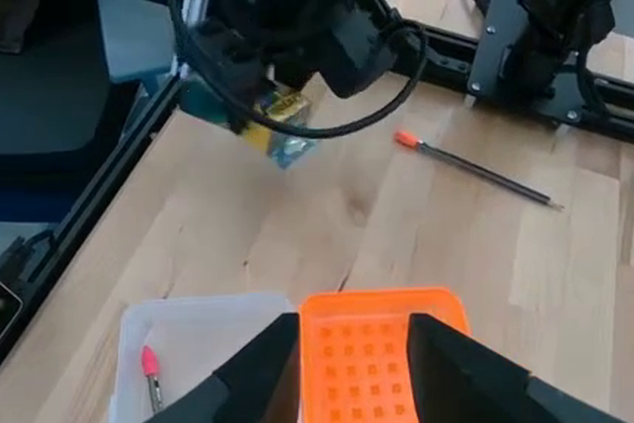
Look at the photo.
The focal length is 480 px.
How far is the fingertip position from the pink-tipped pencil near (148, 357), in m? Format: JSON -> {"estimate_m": 0.309}
